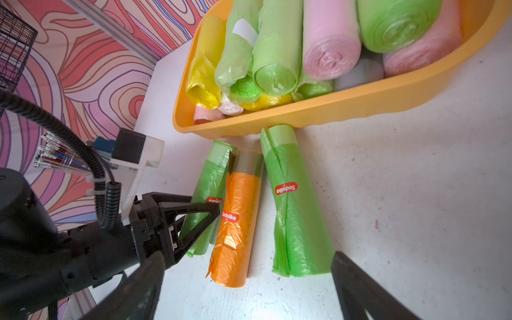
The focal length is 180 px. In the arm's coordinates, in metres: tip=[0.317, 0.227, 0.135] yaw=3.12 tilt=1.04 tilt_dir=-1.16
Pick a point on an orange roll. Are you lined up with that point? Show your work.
Orange roll: at (228, 268)
Going straight down, the gripper lands at: (302, 257)
Offset right in the image ~ -0.093 m
Offset up in the image ~ -0.013 m
Image right, in the arm's axes = (cos(yaw), sin(yaw)) = (cos(3.12), sin(3.12)) = (-1.000, 0.022)
Image up, in the arm's axes = (-sin(yaw), cos(yaw)) = (-0.022, -1.000)
Move = offset right * image right + offset up * image up = -0.093 * (-1.000, 0.022) + (-0.013) * (-0.022, -1.000) = (0.093, 0.011) m
New position = tip + move = (0.317, 0.227) + (0.093, 0.011) = (0.410, 0.238) m
Distance to move = sqrt(0.093**2 + 0.011**2) = 0.094 m
Lined up (within 0.02 m)? 0.094 >= 0.02, so no
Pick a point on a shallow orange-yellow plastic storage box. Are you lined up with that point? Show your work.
Shallow orange-yellow plastic storage box: at (397, 94)
Going straight down, the gripper lands at: (302, 257)
Offset right in the image ~ 0.094 m
Offset up in the image ~ 0.105 m
Image right, in the arm's axes = (cos(yaw), sin(yaw)) = (cos(3.12), sin(3.12)) = (-1.000, 0.022)
Image up, in the arm's axes = (-sin(yaw), cos(yaw)) = (-0.022, -1.000)
Move = offset right * image right + offset up * image up = 0.094 * (-1.000, 0.022) + 0.105 * (-0.022, -1.000) = (-0.096, -0.103) m
New position = tip + move = (0.317, 0.227) + (-0.096, -0.103) = (0.221, 0.124) m
Distance to move = sqrt((-0.096)**2 + (-0.103)**2) = 0.141 m
Lined up (within 0.02 m)? 0.141 >= 0.02, so no
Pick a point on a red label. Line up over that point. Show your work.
Red label: at (288, 187)
Going straight down, the gripper lands at: (302, 257)
Offset right in the image ~ -0.006 m
Offset up in the image ~ 0.060 m
Image right, in the arm's axes = (cos(yaw), sin(yaw)) = (cos(3.12), sin(3.12)) = (-1.000, 0.022)
Image up, in the arm's axes = (-sin(yaw), cos(yaw)) = (-0.022, -1.000)
Move = offset right * image right + offset up * image up = -0.006 * (-1.000, 0.022) + 0.060 * (-0.022, -1.000) = (0.005, -0.060) m
New position = tip + move = (0.317, 0.227) + (0.005, -0.060) = (0.322, 0.167) m
Distance to move = sqrt(0.005**2 + (-0.060)**2) = 0.060 m
Already lined up (within 0.02 m)? 0.060 >= 0.02, so no
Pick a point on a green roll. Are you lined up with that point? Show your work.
Green roll: at (393, 21)
Going straight down, the gripper lands at: (302, 257)
Offset right in the image ~ 0.102 m
Offset up in the image ~ 0.145 m
Image right, in the arm's axes = (cos(yaw), sin(yaw)) = (cos(3.12), sin(3.12)) = (-1.000, 0.022)
Image up, in the arm's axes = (-sin(yaw), cos(yaw)) = (-0.022, -1.000)
Move = offset right * image right + offset up * image up = 0.102 * (-1.000, 0.022) + 0.145 * (-0.022, -1.000) = (-0.105, -0.143) m
New position = tip + move = (0.317, 0.227) + (-0.105, -0.143) = (0.212, 0.084) m
Distance to move = sqrt((-0.105)**2 + (-0.143)**2) = 0.177 m
Lined up (within 0.02 m)? 0.177 >= 0.02, so no
